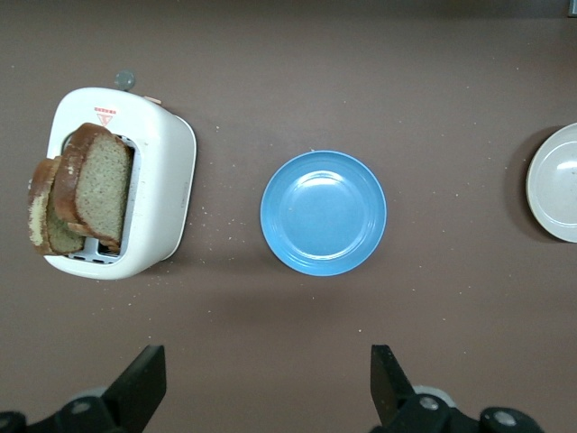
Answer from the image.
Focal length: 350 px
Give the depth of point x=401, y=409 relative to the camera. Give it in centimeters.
~10.7 centimeters
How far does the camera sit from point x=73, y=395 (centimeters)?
~58.1 centimeters
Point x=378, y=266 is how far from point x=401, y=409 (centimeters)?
~49.1 centimeters
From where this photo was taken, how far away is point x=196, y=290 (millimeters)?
~575 millimeters
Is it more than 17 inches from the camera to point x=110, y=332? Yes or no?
Yes
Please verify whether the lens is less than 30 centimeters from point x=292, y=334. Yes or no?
No
